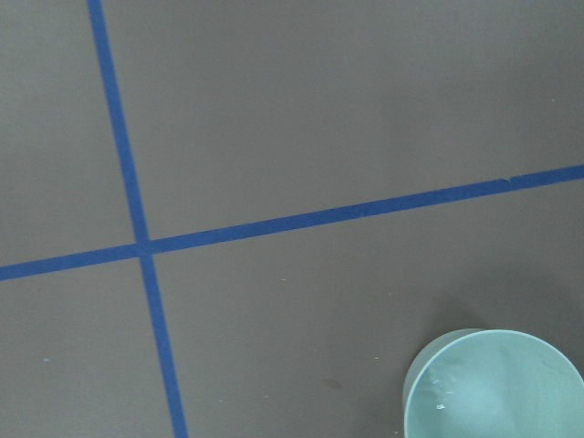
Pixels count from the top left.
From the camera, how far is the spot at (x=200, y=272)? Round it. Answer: Approx. 30 cm
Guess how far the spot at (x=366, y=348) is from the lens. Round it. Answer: Approx. 31 cm
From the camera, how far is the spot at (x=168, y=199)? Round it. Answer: Approx. 30 cm
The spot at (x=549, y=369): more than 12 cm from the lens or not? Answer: Yep
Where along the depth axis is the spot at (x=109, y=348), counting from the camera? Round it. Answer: Approx. 30 cm
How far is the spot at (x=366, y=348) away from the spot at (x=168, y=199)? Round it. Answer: Approx. 18 cm
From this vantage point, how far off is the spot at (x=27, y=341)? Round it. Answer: Approx. 30 cm
